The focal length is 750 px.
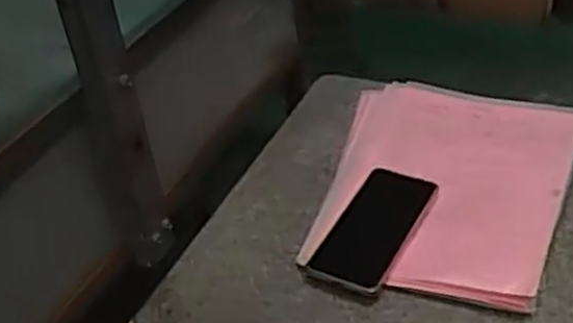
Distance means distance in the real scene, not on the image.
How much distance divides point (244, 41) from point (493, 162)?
310mm

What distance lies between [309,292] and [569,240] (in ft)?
0.89

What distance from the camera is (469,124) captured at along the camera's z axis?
883 mm

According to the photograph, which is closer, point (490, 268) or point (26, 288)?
point (26, 288)

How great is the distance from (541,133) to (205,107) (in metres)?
0.38

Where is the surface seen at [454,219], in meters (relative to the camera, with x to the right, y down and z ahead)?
(0.174, 0.060, 0.774)

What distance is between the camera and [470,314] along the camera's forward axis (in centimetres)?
68.5

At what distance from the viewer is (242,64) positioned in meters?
0.86

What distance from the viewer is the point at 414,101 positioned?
3.066ft

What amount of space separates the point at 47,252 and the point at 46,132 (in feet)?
0.31

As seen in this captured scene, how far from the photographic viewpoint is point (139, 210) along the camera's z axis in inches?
26.13

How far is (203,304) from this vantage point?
28.24 inches

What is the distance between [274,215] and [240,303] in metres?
0.13

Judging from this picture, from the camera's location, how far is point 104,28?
1.893ft

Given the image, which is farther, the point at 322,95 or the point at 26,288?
the point at 322,95

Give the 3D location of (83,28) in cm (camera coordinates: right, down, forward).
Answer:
(-15.1, -9.9, 56.3)

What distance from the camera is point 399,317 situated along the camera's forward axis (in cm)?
69.3

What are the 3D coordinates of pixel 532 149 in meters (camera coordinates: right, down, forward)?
(0.273, -0.013, 0.829)

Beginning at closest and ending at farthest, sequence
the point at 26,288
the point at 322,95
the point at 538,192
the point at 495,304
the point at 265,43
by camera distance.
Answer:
the point at 26,288, the point at 495,304, the point at 538,192, the point at 265,43, the point at 322,95

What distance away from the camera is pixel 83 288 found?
63.8cm

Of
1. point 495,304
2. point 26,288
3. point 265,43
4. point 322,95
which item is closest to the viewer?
point 26,288

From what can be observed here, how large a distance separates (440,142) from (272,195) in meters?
0.21

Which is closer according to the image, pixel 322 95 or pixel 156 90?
pixel 156 90
